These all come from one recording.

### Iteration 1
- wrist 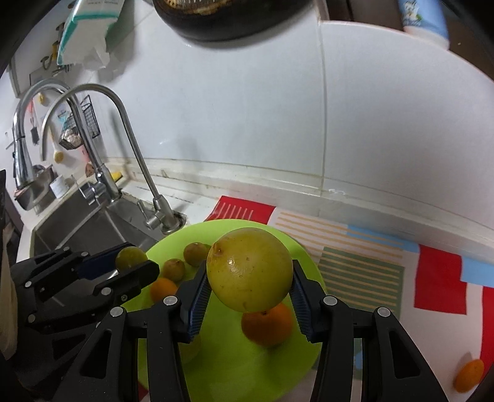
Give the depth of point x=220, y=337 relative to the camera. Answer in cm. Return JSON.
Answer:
{"result_cm": 14.6}
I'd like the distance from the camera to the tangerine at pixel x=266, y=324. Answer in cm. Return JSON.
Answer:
{"result_cm": 12.4}
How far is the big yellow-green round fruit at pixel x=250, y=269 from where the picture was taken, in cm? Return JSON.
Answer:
{"result_cm": 8.8}
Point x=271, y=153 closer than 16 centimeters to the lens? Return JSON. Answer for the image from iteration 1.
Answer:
{"result": false}

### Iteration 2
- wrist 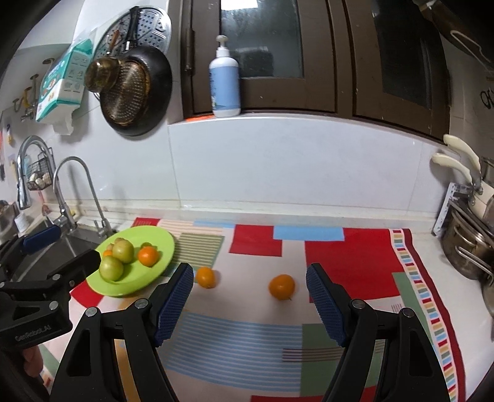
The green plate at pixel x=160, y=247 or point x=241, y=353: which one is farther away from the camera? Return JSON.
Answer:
{"result": "green plate at pixel x=160, y=247"}
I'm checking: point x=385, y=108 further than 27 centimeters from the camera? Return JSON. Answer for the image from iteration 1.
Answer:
{"result": false}
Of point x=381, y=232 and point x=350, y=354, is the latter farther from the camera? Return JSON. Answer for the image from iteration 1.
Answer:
{"result": false}
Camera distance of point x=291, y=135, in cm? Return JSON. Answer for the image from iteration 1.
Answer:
{"result_cm": 20.7}
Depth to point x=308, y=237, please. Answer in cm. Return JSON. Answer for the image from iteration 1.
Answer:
{"result_cm": 22.2}
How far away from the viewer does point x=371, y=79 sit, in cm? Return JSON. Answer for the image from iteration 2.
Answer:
{"result_cm": 29.3}
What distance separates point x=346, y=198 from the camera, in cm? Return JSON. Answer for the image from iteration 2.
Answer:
{"result_cm": 38.9}
